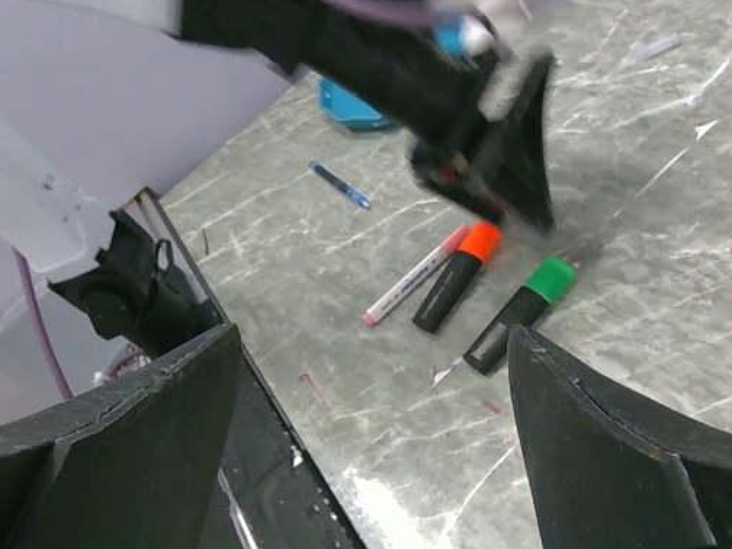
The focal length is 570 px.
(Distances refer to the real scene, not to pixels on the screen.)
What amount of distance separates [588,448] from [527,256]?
1.298 ft

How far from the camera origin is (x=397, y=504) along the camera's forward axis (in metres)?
0.400

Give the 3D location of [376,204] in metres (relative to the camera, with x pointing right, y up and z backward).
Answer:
(0.011, 0.072, -0.583)

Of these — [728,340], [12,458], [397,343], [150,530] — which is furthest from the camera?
[397,343]

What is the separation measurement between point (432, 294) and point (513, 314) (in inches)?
2.91

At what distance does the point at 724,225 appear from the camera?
1.319 feet

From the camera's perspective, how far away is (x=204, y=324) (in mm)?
590

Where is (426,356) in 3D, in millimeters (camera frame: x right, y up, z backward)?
(48, -66, -456)

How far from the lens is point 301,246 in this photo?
23.62 inches

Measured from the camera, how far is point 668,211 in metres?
0.428

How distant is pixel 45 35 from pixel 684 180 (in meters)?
0.681

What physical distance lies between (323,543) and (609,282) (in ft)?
0.925

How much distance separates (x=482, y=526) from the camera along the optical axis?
0.366 meters

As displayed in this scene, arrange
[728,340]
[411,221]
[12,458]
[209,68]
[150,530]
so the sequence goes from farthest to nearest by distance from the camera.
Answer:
1. [209,68]
2. [411,221]
3. [728,340]
4. [150,530]
5. [12,458]

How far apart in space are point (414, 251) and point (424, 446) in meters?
0.182

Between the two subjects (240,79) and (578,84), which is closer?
(578,84)

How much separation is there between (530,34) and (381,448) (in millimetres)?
479

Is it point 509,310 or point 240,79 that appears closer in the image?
point 509,310

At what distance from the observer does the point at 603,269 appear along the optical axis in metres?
0.427

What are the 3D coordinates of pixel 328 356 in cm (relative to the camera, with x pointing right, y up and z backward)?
(-3.2, -7.2, -50.2)

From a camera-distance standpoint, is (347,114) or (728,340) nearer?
(728,340)

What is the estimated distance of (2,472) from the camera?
2.47 inches

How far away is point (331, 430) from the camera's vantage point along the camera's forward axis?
1.501 feet
